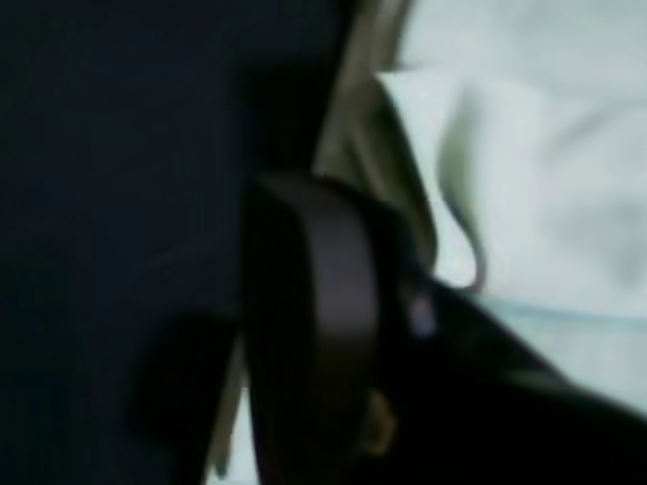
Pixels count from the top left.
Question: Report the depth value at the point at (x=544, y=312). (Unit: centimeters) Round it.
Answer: 21 cm

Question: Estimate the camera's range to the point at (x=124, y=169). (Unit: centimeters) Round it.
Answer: 20 cm

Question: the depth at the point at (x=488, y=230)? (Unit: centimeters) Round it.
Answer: 20 cm

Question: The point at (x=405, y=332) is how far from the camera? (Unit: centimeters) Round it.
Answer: 8 cm

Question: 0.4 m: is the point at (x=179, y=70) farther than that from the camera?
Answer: No

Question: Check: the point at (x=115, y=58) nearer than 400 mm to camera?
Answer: Yes

